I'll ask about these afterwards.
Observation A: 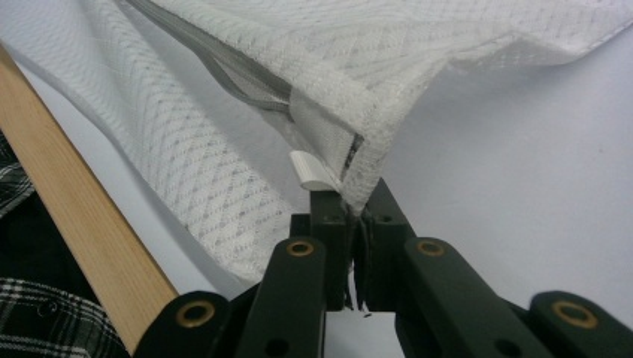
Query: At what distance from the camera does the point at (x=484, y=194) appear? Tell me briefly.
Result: Somewhere near 15.1 cm.
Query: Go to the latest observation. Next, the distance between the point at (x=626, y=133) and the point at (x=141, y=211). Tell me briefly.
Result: Looks like 24.6 cm.
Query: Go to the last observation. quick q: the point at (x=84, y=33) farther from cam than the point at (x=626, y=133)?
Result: yes
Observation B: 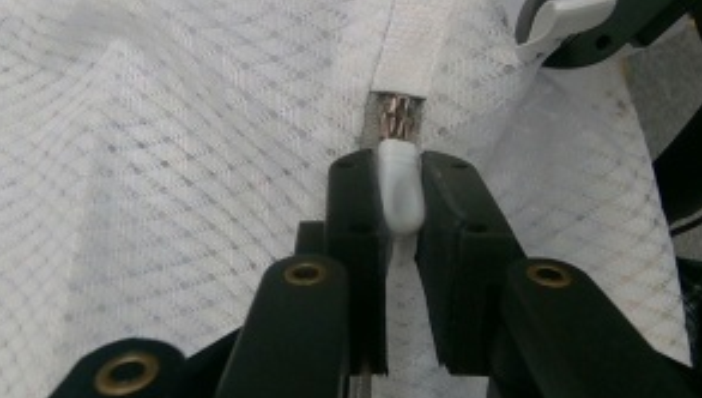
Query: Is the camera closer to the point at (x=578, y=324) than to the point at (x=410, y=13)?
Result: yes
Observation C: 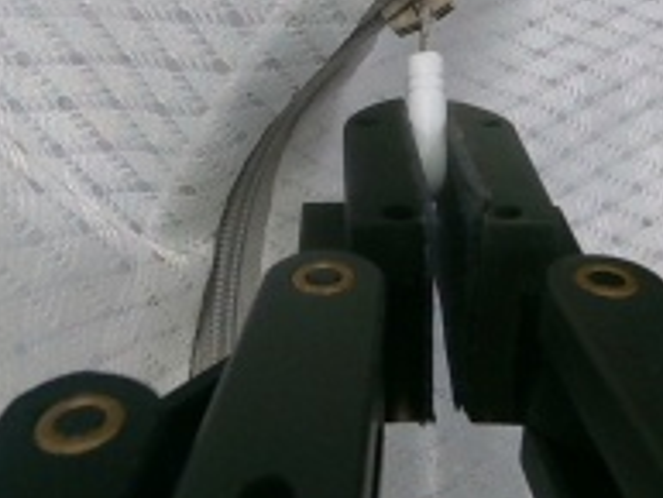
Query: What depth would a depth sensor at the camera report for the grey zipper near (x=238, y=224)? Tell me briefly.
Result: About 14.1 cm.
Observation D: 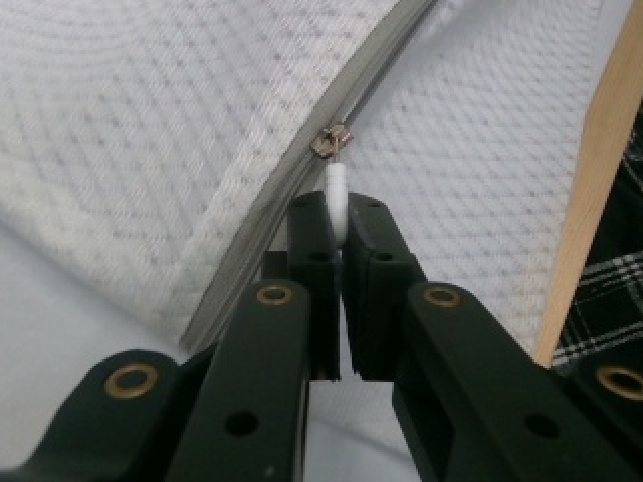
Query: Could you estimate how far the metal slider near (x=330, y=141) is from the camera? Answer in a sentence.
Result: The camera is 11.9 cm from the metal slider near (x=330, y=141).
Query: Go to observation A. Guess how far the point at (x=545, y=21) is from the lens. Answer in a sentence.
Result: The camera is 18.2 cm from the point at (x=545, y=21).
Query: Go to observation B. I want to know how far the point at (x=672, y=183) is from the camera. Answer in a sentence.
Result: It's 35.3 cm away.
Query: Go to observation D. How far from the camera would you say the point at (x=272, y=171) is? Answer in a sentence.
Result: It's roughly 11.5 cm from the lens.
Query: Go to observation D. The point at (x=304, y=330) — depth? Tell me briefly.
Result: Close to 6.7 cm.
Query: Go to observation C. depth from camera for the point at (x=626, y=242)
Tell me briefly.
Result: 16.0 cm, roughly.
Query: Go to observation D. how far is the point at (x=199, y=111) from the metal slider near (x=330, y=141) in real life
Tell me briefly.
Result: Around 4.4 cm.
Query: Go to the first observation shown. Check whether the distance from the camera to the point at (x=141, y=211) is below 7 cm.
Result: no
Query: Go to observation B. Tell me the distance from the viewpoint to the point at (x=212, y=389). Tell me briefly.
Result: 6.4 cm.
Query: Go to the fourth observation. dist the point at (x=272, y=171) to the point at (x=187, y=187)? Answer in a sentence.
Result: The distance is about 2.8 cm.
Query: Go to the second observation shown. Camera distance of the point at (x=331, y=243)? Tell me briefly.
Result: Roughly 8.1 cm from the viewpoint.
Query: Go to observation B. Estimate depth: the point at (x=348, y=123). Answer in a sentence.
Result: That's 11.6 cm.
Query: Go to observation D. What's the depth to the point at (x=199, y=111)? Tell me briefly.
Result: Somewhere near 13.2 cm.
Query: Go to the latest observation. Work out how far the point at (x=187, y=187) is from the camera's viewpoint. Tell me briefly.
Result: 12.5 cm, roughly.
